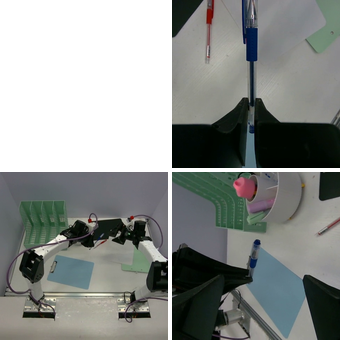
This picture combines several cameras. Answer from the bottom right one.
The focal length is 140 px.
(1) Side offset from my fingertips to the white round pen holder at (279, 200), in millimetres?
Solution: Right 35 mm.
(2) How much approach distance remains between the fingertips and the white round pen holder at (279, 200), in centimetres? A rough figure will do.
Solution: Approximately 22 cm.
